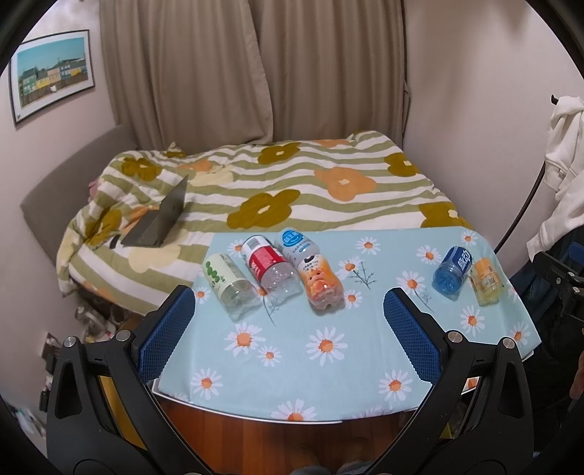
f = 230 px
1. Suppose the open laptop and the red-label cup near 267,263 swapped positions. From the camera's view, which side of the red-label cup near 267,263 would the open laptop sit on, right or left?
right
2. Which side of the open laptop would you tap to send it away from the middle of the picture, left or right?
right
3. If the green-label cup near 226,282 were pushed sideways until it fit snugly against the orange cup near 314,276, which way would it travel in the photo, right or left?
right
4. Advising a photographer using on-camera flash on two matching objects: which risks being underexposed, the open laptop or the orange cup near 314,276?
the open laptop
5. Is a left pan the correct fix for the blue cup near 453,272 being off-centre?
no
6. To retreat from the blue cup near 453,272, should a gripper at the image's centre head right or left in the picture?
left
